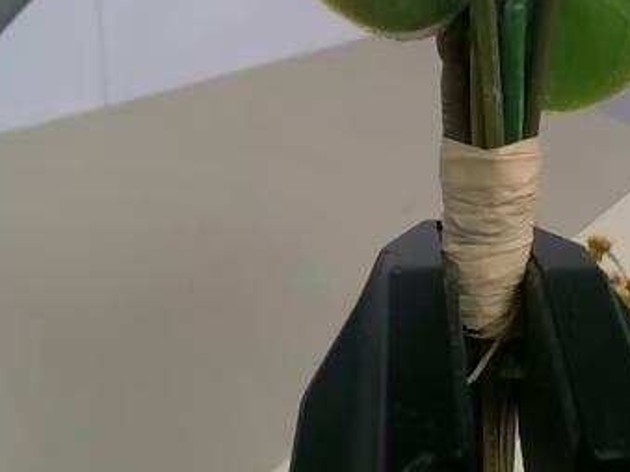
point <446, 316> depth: 72mm.
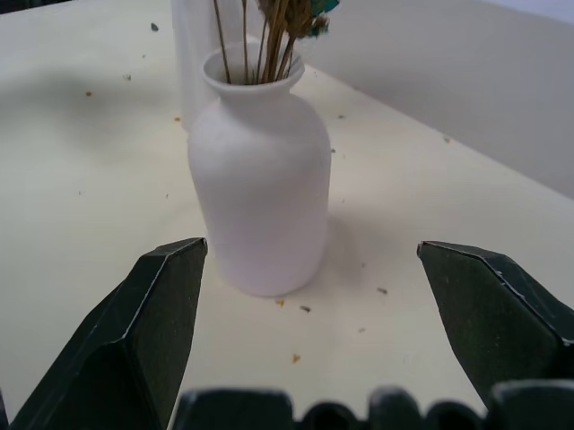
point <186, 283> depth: 85mm.
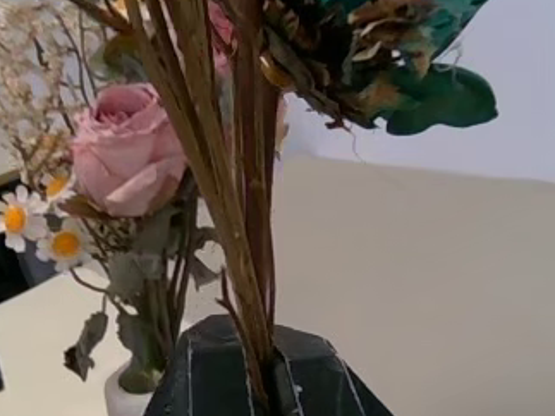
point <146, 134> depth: 208mm.
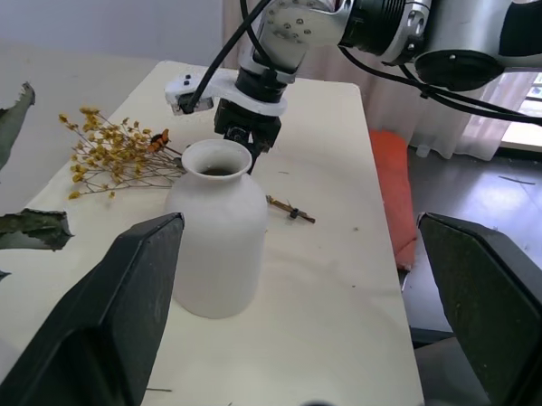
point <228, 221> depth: 235mm.
